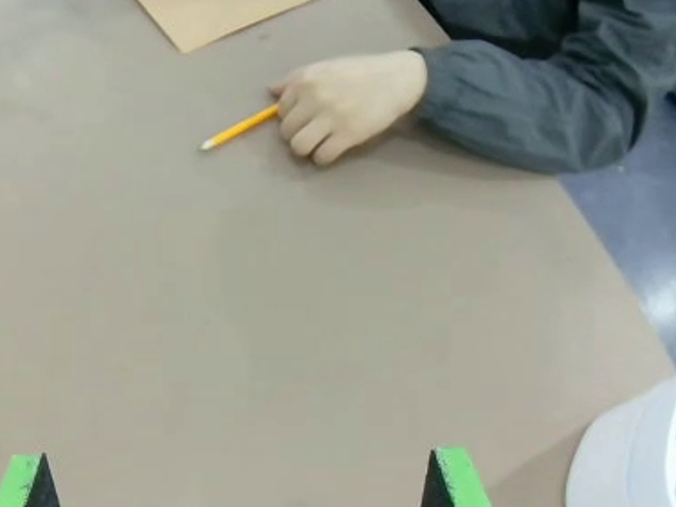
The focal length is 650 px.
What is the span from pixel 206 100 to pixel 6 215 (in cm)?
20.9

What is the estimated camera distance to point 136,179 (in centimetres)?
53.3

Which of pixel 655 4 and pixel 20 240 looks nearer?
pixel 20 240

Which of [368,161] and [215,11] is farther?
[215,11]

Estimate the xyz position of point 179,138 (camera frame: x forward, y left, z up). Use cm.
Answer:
(56.0, 13.8, 10.3)

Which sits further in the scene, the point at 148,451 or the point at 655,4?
the point at 655,4

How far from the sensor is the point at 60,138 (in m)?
0.539

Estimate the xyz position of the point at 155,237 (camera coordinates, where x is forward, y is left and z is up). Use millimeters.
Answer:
(514, 146, 14)

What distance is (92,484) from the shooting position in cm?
42.0

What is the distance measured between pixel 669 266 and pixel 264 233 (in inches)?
62.42

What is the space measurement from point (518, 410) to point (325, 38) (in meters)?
0.401

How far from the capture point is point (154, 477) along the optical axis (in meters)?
0.431

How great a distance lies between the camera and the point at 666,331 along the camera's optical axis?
1643mm

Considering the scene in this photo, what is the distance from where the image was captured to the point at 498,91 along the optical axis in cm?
55.5

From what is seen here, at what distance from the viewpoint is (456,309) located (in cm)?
53.6

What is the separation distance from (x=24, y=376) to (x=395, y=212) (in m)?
0.333

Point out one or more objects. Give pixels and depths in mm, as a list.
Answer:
- orange pencil [240,125]: 567 mm

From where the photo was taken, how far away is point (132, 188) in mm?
529
